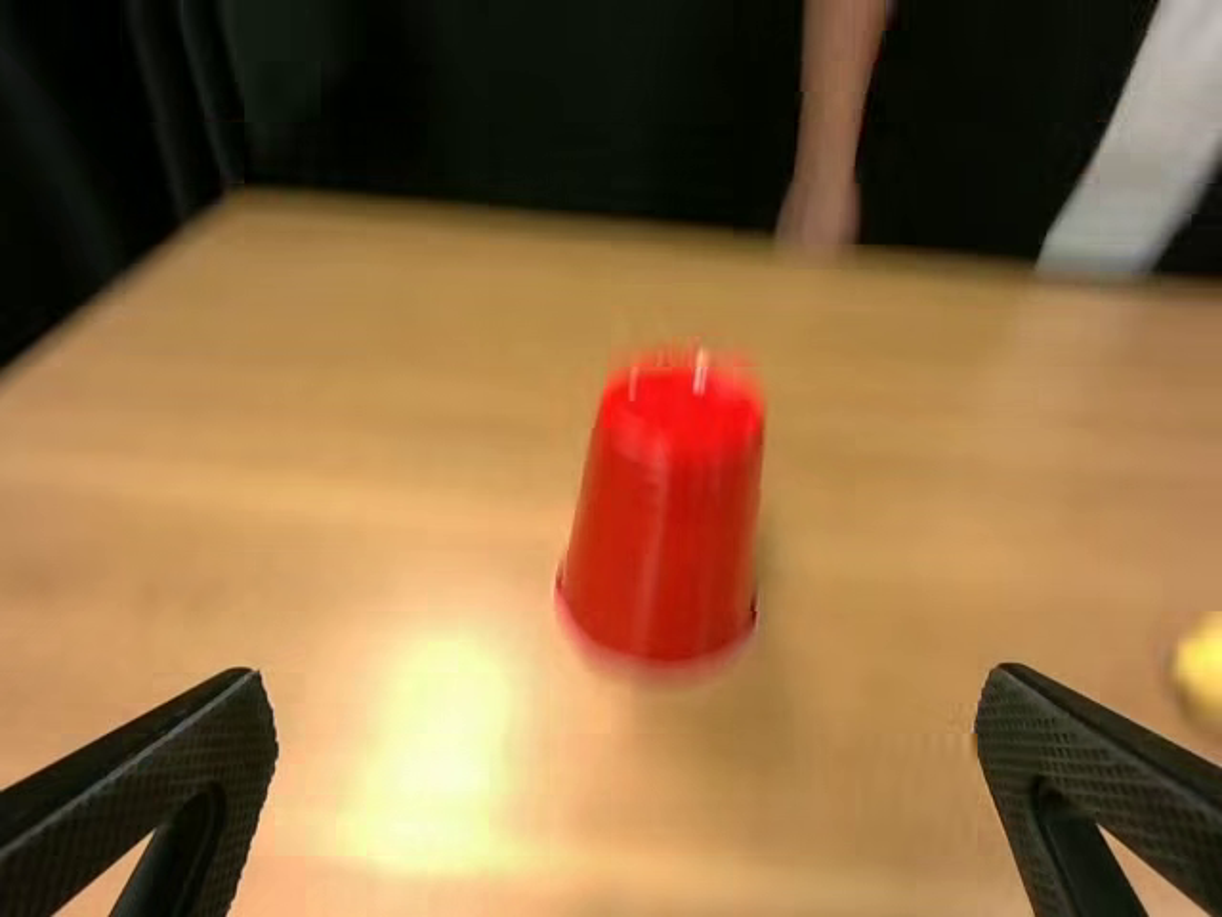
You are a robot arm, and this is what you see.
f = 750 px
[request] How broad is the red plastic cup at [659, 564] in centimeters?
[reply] ~6.9 cm.
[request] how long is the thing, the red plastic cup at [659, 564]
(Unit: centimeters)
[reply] ~12.4 cm.
